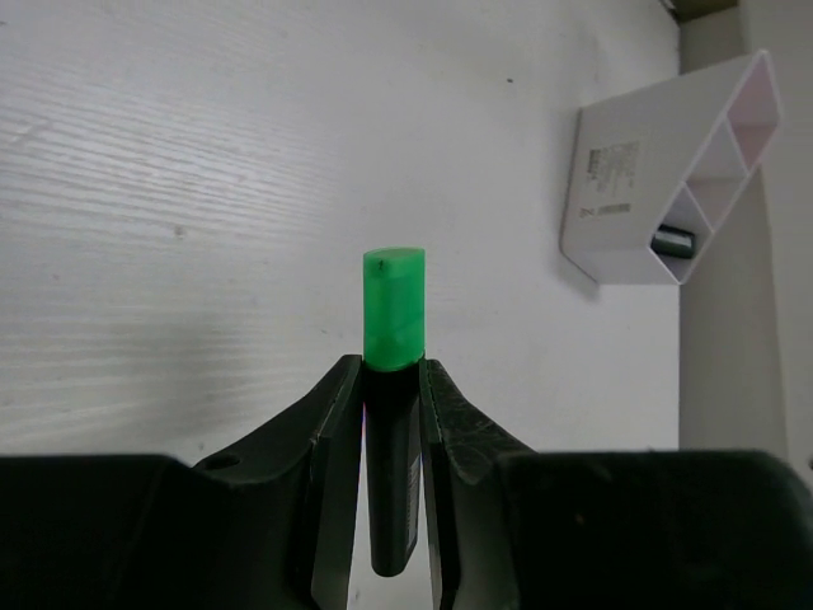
(1) Which is closer to the camera if you compare the green-capped marker at column 394, row 270 and the white box at column 670, row 151?
Solution: The green-capped marker.
(2) Planning a pinch grasp: is the white box at column 670, row 151 narrower than the 80 mm finger gap?
Solution: No.
